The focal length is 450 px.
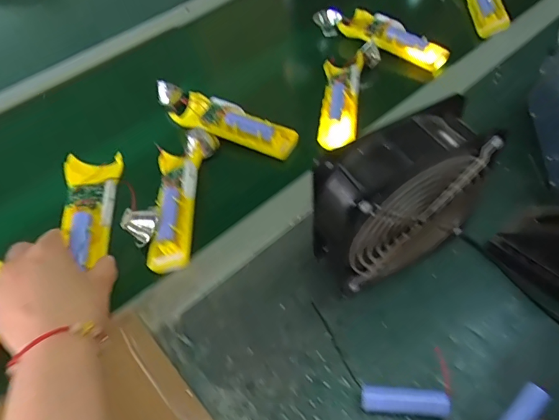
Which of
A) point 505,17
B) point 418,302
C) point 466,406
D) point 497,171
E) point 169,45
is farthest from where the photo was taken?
point 169,45

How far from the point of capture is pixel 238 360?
1.293ft

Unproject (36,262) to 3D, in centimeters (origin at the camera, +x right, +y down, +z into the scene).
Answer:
(-16.5, 3.6, 30.5)

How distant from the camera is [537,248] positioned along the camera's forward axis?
396 mm

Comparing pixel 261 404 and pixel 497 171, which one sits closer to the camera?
pixel 261 404

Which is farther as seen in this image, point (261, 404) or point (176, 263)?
point (176, 263)

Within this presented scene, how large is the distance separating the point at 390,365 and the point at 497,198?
22.2cm

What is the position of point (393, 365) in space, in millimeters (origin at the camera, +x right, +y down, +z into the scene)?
(97, 133, 383)

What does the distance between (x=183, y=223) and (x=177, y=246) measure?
0.085 feet

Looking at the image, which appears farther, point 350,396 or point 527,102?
point 527,102

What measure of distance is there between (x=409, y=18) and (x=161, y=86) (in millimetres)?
594

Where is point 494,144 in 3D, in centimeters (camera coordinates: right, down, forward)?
(16.1, -4.9, 33.7)

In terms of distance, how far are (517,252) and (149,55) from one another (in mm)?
878

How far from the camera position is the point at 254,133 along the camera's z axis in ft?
1.724

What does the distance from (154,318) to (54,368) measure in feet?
0.515

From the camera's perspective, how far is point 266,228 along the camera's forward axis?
19.31 inches

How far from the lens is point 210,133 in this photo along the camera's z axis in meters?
0.548

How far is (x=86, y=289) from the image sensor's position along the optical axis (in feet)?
1.047

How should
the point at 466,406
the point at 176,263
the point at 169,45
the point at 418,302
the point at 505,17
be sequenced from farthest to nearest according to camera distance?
the point at 169,45 → the point at 505,17 → the point at 176,263 → the point at 418,302 → the point at 466,406

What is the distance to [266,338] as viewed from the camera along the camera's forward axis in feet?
1.325

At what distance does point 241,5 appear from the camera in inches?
33.65

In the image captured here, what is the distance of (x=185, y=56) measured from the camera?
3.283 ft

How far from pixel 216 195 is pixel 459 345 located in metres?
0.303
